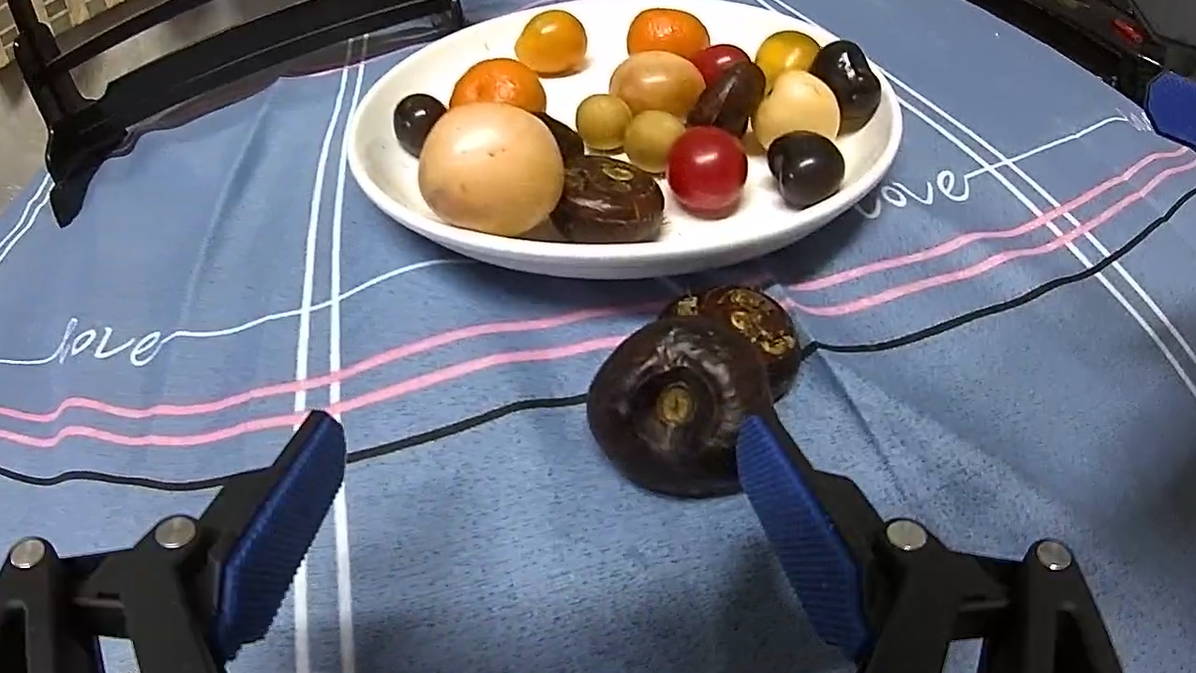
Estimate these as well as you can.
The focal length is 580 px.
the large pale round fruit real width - 5 centimeters
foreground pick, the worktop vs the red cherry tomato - the worktop
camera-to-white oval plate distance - 18 centimeters
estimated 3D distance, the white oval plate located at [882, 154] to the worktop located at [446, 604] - 20 centimeters
